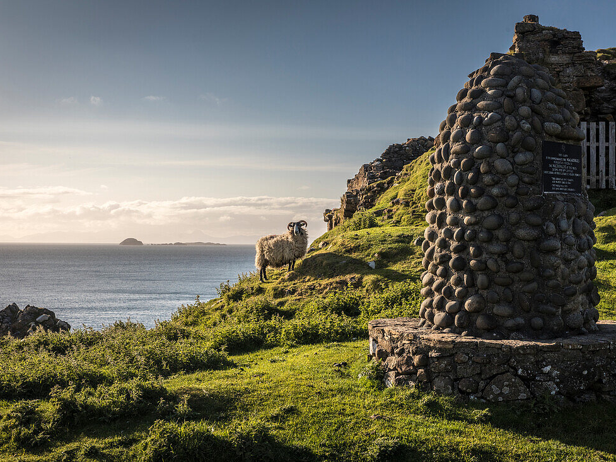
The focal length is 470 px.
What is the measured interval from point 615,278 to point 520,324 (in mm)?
9520

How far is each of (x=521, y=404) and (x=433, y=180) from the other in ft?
13.8

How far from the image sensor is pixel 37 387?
944cm

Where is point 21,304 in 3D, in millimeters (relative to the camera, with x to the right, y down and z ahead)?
(-30774, 7868, 50968)

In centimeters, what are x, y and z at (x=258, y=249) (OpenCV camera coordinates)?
(-248, 91, 2363)

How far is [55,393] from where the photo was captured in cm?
864

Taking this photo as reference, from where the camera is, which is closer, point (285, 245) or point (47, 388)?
point (47, 388)

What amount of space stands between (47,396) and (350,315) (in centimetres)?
882

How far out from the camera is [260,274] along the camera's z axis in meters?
23.4

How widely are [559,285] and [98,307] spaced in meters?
43.1

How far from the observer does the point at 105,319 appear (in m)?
35.9

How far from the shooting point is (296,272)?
67.4 feet

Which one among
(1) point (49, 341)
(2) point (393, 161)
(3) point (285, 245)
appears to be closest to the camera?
(1) point (49, 341)

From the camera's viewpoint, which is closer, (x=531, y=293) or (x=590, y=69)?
(x=531, y=293)

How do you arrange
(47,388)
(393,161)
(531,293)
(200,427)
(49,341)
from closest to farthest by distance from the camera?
1. (200,427)
2. (531,293)
3. (47,388)
4. (49,341)
5. (393,161)

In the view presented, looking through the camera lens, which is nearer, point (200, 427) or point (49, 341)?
point (200, 427)

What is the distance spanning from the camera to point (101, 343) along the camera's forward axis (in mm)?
13246

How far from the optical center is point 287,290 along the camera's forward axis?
1919 cm

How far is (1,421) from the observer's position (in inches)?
304

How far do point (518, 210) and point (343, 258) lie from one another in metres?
12.6

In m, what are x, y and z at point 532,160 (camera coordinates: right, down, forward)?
(3.80, -1.19, 8.00)

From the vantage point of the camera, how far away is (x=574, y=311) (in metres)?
7.99

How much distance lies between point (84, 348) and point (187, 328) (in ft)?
14.2
